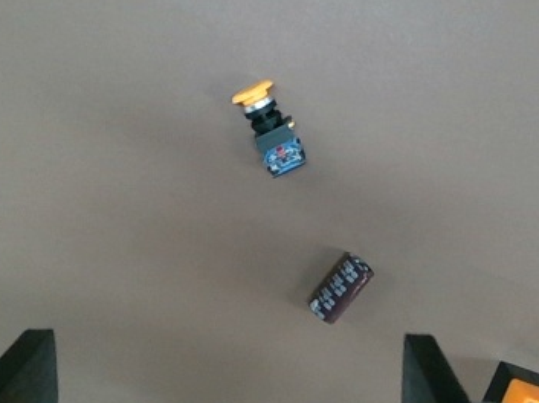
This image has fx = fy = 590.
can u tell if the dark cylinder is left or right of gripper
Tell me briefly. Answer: Right.
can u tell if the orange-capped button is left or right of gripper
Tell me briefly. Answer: Right.
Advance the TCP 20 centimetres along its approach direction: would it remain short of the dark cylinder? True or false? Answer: true
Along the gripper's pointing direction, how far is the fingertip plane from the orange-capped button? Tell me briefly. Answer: Looks like 35.4 centimetres.
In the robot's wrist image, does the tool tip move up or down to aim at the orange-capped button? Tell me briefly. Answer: The answer is up.
